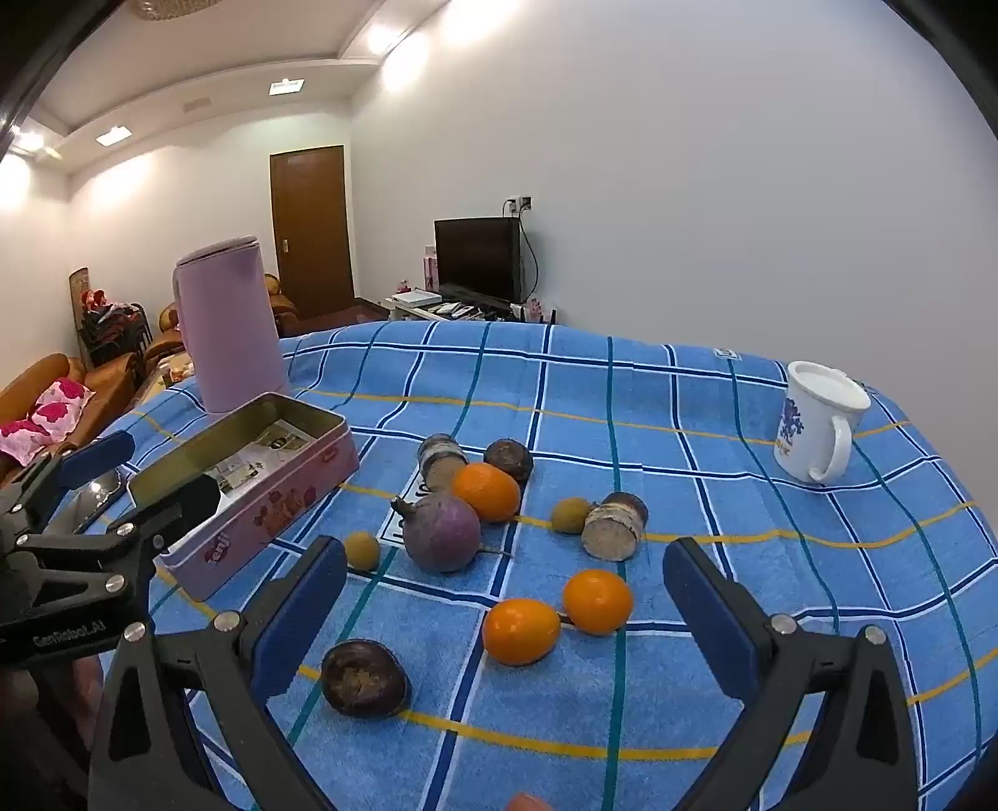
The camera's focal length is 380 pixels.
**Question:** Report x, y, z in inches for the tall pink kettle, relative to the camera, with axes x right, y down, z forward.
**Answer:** [-13.3, -6.0, 13.9]

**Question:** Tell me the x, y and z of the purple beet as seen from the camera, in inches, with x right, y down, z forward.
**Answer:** [-1.4, 2.3, 8.4]

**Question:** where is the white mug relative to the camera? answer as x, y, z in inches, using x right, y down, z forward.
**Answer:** [11.2, -0.9, 9.8]

